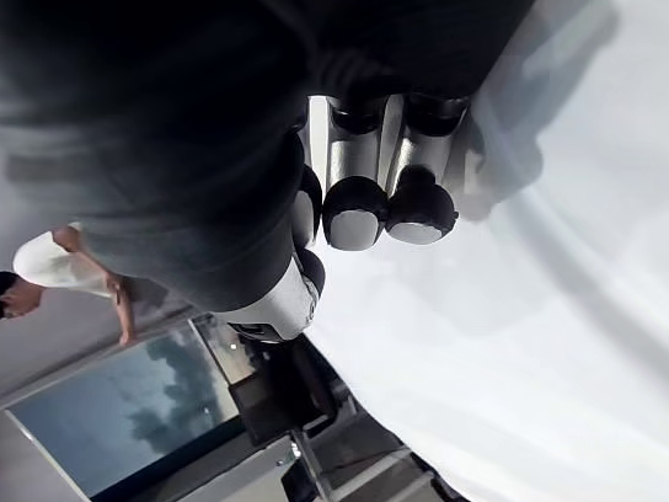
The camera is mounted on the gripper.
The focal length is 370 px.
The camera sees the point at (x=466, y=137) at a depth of 143 millimetres.
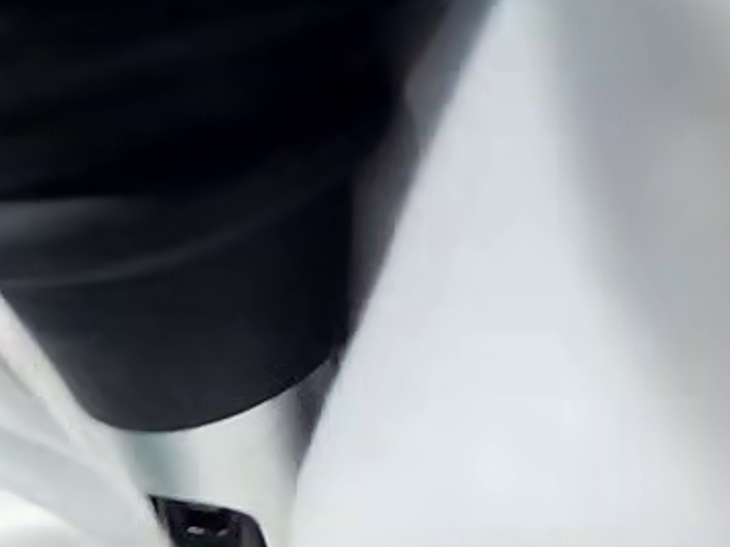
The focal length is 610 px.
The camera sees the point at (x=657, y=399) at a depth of 56 millimetres.
